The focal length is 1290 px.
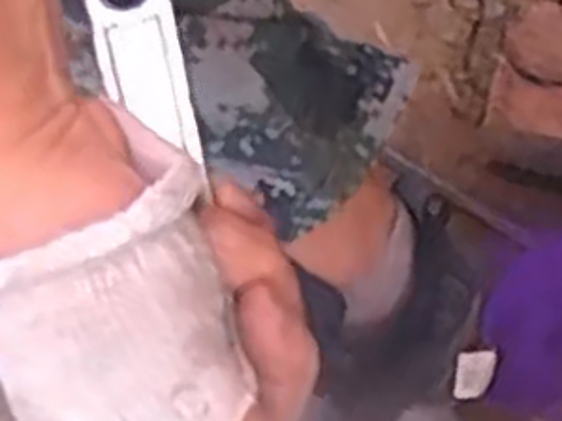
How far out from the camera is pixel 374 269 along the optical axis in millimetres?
680

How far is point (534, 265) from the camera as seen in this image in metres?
0.725

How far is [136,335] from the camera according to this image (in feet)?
1.089

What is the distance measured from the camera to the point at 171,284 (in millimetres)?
337

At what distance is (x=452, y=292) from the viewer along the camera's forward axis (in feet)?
2.339

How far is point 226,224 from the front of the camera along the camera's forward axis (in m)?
0.367

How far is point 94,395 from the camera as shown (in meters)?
0.334

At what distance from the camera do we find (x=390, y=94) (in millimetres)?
662

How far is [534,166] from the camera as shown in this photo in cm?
79.3

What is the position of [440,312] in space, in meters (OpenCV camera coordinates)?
(0.088, 0.056, 0.709)

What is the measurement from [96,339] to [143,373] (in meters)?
0.015

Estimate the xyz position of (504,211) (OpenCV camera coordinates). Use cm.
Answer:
(14.0, 0.1, 79.7)

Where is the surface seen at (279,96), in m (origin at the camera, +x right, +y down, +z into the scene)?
(-0.001, -0.052, 0.587)
